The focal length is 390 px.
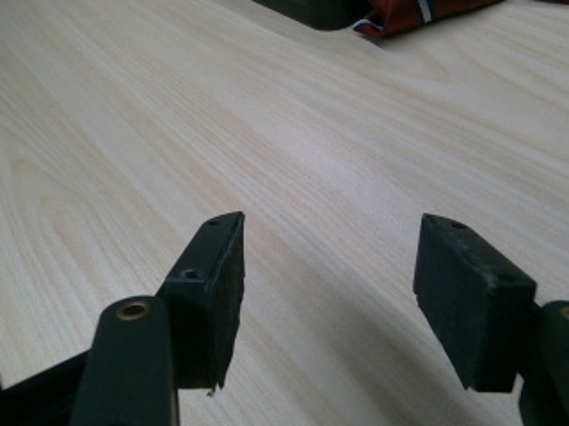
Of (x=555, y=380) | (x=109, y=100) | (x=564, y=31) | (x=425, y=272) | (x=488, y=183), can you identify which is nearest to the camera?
(x=555, y=380)

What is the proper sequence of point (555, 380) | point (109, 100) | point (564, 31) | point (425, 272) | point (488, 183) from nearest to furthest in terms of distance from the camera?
point (555, 380)
point (425, 272)
point (488, 183)
point (564, 31)
point (109, 100)

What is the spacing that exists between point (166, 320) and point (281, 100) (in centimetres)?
14.4

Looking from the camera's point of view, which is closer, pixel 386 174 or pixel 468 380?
pixel 468 380

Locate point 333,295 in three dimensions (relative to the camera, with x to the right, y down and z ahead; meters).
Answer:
(0.018, 0.030, 0.139)

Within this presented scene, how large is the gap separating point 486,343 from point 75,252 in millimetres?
166

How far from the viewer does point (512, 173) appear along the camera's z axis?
144 millimetres

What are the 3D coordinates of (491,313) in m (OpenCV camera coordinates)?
(0.036, 0.018, 0.067)

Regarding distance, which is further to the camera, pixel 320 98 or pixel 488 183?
pixel 320 98

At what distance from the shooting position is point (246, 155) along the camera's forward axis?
177mm

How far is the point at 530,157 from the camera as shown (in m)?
0.145

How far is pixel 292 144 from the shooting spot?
173 mm

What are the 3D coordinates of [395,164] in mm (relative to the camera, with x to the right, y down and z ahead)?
(46, -20, 157)

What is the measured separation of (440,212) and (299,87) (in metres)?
0.091

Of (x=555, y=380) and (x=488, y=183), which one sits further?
(x=488, y=183)

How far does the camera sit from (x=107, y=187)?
0.186m

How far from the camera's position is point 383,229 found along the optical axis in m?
0.146

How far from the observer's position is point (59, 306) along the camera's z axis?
163 mm

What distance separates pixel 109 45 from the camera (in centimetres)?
23.9

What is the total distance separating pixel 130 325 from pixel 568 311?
7.3 cm

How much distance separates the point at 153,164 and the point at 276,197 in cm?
6.6

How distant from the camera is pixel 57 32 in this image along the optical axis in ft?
0.850

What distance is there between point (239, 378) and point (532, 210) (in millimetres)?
120
